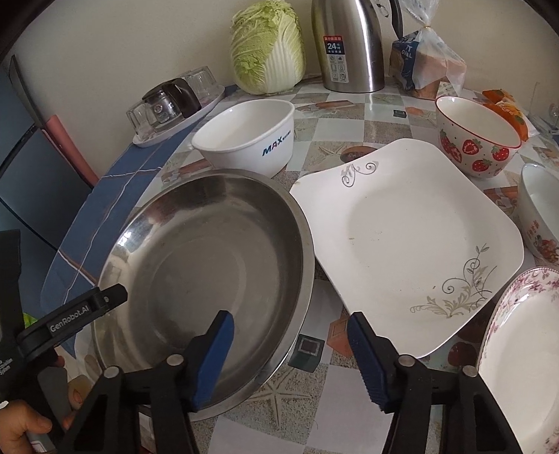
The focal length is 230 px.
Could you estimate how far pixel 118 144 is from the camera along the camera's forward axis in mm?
861

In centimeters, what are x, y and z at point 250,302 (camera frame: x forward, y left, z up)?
(17.3, 2.3, -5.9)

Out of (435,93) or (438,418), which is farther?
(435,93)

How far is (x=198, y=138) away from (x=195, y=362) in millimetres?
239

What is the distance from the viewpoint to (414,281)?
0.144 metres

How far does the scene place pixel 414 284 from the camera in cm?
14.3

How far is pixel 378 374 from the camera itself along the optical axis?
0.063 m

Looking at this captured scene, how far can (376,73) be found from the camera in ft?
1.093

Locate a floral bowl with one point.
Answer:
(551,214)

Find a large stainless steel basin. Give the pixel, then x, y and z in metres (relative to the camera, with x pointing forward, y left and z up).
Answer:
(209, 267), at (0.203, 0.064, -0.036)

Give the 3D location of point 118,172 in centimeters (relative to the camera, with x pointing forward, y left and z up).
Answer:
(43.2, 37.1, 13.8)

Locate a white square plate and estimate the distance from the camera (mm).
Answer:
(408,248), 160 mm

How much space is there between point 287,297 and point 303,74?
445 millimetres

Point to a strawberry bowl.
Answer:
(476, 136)

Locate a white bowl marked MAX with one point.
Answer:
[247,136]

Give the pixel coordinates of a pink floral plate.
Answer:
(536,365)

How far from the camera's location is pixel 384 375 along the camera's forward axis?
61 millimetres

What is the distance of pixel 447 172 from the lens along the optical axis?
0.174 metres

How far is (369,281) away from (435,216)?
0.294 ft

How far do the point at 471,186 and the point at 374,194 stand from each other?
0.321 ft

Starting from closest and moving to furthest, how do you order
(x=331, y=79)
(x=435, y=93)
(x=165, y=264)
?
(x=165, y=264)
(x=435, y=93)
(x=331, y=79)

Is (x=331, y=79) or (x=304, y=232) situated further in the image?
(x=331, y=79)

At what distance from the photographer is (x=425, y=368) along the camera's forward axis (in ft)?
0.190
